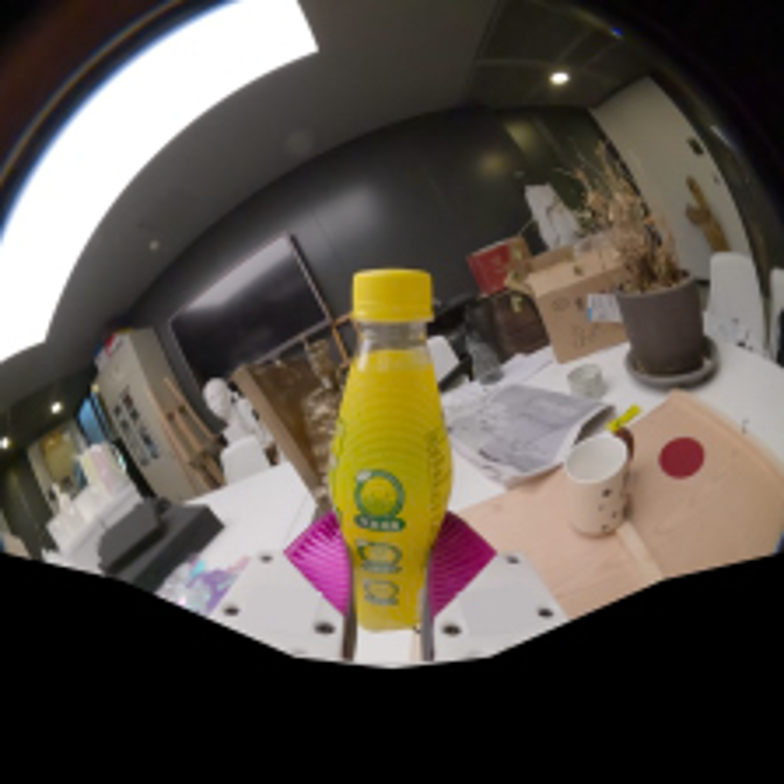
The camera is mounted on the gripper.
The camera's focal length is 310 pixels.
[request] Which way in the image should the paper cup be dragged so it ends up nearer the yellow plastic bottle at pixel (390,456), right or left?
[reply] left
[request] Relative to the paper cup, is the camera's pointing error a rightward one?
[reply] no
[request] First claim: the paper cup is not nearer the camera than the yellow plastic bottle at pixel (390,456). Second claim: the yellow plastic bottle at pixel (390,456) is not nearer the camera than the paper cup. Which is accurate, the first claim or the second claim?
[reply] the first claim
